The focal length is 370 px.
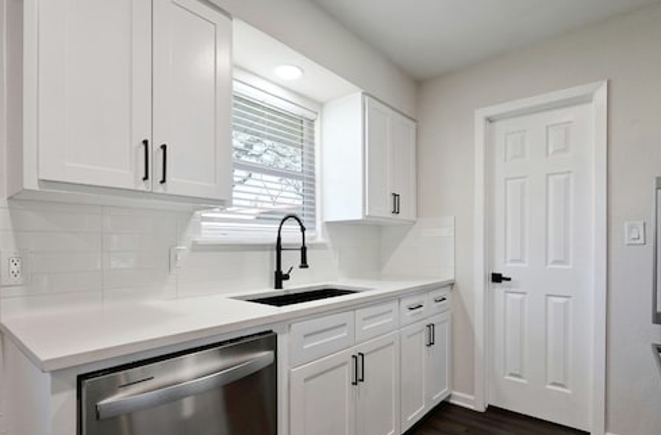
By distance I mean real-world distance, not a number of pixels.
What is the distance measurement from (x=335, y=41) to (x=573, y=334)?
2361 mm

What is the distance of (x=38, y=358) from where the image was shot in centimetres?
84

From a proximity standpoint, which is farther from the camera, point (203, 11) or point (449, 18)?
point (449, 18)

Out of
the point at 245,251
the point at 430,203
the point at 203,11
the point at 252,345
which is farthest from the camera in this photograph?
the point at 430,203

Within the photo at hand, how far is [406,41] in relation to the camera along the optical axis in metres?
2.53

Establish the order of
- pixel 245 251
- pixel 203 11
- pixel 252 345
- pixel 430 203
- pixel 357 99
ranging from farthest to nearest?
1. pixel 430 203
2. pixel 357 99
3. pixel 245 251
4. pixel 203 11
5. pixel 252 345

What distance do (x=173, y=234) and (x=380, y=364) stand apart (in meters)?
1.24

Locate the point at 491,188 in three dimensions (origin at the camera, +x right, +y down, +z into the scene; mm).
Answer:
(1166, -204, 2740)

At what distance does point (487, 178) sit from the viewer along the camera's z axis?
107 inches

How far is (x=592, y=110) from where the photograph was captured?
2.36 m

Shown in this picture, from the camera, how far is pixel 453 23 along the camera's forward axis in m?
2.34

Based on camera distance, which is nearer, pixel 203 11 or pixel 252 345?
pixel 252 345

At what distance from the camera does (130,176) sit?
4.36 ft

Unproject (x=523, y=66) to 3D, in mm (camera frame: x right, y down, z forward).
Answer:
(1307, -1012, 2612)

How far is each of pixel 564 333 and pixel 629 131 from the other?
4.20ft

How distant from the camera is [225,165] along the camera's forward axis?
5.31 ft

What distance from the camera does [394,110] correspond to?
9.15 feet

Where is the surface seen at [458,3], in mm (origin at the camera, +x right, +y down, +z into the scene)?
(711, -1181, 2160)

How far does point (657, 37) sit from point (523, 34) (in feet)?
2.24

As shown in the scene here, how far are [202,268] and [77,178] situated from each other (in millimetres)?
765

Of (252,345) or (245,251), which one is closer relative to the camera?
(252,345)

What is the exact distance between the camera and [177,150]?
1460mm

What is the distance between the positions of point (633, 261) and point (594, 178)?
0.52m
